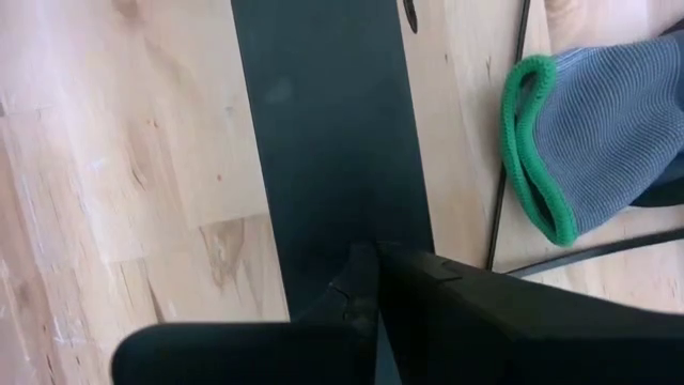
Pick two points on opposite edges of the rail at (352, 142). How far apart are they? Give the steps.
Real size ≈ 7.2 cm
Endpoints: (259, 159), (415, 132)
Size in pixels = √((415 − 259)² + (159 − 132)²) = 158 px
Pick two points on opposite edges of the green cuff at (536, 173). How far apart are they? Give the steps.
Real size ≈ 7.1 cm
Endpoints: (522, 61), (545, 234)
Size in pixels = √((545 − 522)² + (234 − 61)²) = 175 px
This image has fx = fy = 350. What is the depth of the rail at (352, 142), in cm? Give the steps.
Distance from the camera = focal length × real size ÷ size in pixels = 350 × 7.2 ÷ 158 = 15.9 cm
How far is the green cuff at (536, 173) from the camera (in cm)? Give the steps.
Distance from the camera = focal length × real size ÷ size in pixels = 350 × 7.1 ÷ 175 = 14.2 cm
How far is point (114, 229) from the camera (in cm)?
16.0
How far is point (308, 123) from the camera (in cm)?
15.6
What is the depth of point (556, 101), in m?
0.143
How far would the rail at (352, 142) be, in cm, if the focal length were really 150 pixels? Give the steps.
Distance from the camera = focal length × real size ÷ size in pixels = 150 × 7.2 ÷ 158 = 6.8 cm
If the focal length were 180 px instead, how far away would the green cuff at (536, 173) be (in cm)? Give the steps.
Distance from the camera = focal length × real size ÷ size in pixels = 180 × 7.1 ÷ 175 = 7.3 cm
